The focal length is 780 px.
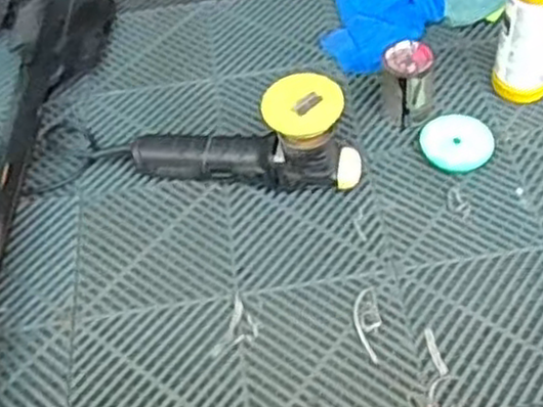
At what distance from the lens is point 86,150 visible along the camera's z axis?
111.8cm

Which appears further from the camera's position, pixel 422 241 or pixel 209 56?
pixel 209 56

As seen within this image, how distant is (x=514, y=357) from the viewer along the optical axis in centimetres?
86.8

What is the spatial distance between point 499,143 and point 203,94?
440 mm

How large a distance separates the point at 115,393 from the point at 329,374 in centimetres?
24.0

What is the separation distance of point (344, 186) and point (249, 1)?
0.456 metres

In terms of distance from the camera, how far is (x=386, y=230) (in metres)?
0.987

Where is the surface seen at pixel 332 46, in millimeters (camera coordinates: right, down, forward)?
(95, -244, 1196)

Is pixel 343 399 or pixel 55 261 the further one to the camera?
pixel 55 261

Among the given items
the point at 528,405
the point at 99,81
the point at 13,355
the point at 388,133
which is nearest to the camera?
the point at 528,405

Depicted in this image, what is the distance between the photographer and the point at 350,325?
912 mm

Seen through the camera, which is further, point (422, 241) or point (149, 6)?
point (149, 6)

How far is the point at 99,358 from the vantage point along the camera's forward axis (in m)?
0.922

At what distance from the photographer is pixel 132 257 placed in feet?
3.279

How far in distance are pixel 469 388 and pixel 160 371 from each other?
1.138ft

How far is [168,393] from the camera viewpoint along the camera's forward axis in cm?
88.8

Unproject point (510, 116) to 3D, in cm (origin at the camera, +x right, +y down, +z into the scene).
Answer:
(34.1, -12.5, 108.5)

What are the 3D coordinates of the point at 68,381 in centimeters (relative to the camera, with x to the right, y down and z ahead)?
(-22.9, 20.2, 90.8)

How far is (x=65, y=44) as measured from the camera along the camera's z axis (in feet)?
3.986

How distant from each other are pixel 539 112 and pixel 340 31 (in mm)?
333

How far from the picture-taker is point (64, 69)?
121.1cm

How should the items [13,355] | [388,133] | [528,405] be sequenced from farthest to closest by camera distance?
[388,133]
[13,355]
[528,405]

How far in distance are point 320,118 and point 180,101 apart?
1.007 feet
